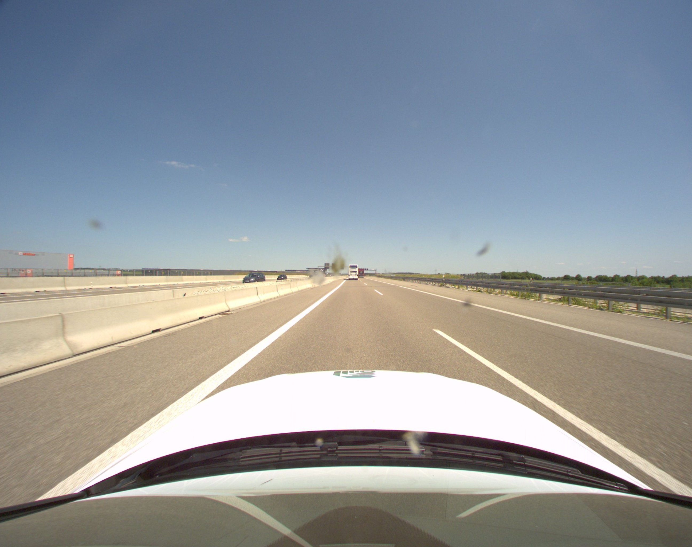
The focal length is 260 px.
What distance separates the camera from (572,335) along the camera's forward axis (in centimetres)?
633

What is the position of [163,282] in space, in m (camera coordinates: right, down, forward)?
(-24.97, 1.43, 34.50)

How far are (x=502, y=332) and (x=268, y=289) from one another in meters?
13.3

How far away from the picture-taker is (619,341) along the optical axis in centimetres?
570

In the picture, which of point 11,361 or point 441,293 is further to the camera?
point 441,293

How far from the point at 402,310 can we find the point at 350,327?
12.6ft

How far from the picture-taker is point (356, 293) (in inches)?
795

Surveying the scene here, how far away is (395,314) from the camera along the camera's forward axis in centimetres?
983

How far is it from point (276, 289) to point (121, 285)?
2280cm

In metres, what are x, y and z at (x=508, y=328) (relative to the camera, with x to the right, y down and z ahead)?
(4.32, 1.54, 7.11)

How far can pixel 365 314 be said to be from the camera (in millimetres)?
9776

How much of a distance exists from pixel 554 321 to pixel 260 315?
395 inches

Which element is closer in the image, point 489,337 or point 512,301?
point 489,337

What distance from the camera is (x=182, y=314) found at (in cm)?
820

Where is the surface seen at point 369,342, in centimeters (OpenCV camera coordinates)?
(44, 158, 594)

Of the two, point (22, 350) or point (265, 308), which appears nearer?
point (22, 350)

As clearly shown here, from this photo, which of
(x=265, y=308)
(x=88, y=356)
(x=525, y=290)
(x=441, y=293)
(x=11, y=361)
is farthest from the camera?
(x=441, y=293)

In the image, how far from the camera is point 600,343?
5593 mm

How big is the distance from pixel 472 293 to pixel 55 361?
21.7 meters

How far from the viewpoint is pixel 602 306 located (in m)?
11.1

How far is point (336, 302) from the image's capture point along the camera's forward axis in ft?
47.3

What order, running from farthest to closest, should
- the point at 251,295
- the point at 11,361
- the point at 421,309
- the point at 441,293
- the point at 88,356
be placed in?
1. the point at 441,293
2. the point at 251,295
3. the point at 421,309
4. the point at 88,356
5. the point at 11,361

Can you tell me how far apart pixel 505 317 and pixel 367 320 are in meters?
4.76
